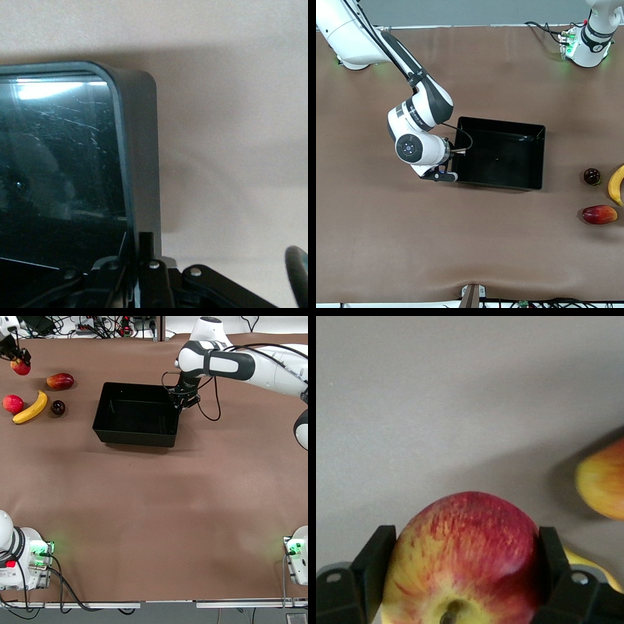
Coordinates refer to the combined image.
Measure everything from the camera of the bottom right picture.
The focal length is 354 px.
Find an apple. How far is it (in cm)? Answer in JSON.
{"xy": [461, 562], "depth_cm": 12.5}
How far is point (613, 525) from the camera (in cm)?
28.0
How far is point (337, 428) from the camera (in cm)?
28.5
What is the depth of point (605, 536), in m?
0.281
